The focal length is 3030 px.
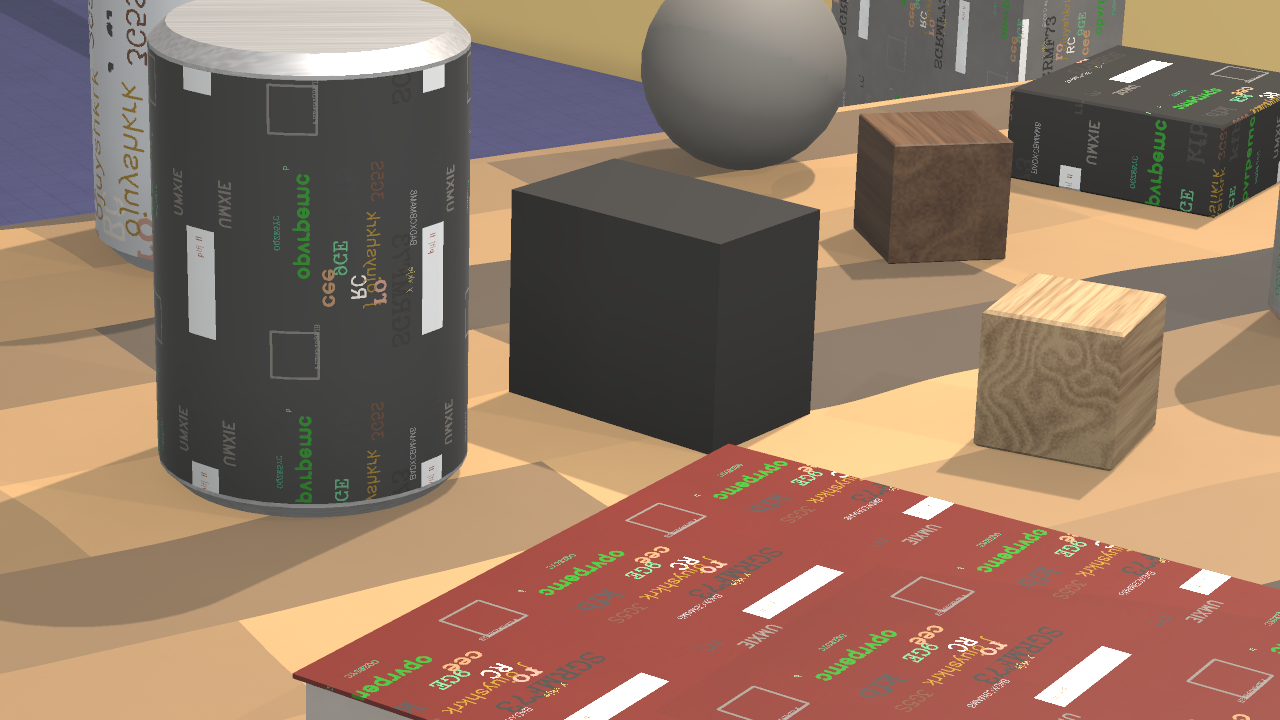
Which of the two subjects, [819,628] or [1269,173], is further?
[1269,173]

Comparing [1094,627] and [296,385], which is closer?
[1094,627]

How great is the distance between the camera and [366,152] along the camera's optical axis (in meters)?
0.671

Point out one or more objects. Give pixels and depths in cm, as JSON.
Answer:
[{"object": "ball", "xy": [743, 77], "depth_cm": 94.9}, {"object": "block", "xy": [663, 303], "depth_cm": 74.3}]

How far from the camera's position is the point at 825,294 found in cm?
86.8

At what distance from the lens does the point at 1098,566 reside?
0.626 metres

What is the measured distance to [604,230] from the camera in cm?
75.0

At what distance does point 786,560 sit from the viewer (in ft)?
2.047

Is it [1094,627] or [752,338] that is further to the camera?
[752,338]

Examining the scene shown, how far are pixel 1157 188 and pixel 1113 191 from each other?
0.051 ft

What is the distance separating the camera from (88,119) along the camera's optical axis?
3.750m

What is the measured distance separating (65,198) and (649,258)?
2768 millimetres

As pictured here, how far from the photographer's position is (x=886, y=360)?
2.677ft

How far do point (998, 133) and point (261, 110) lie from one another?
0.303 meters

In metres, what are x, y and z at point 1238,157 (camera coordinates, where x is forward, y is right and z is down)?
(0.957, 0.189, -0.064)

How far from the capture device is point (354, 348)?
685 mm

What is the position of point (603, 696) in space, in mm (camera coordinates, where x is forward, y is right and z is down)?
(561, -7, 62)

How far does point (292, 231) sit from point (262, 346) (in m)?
0.028
